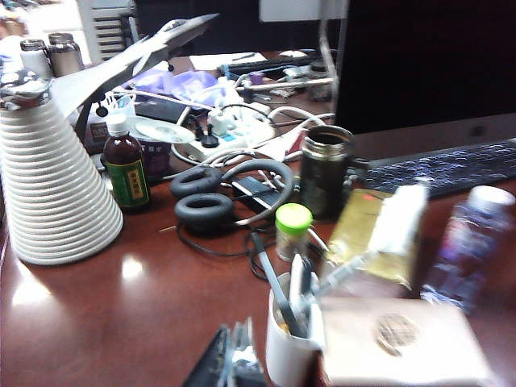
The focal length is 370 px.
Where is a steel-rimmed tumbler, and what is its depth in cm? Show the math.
Pixel: (324, 171)
Endpoints: (322, 219), (328, 125)
Size in pixels = √((328 − 322)² + (219 − 125)²) = 94 px
Actual size ≈ 16.2 cm
Depth = focal length × actual size ÷ size in pixels = 370 × 16.2 ÷ 94 = 63.8 cm
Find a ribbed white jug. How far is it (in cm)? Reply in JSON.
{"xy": [48, 189], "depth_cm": 52.1}
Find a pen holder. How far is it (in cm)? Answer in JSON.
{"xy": [290, 347], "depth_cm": 36.7}
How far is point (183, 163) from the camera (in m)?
0.828
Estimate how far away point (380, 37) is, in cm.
55.2
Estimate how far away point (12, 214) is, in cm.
54.4
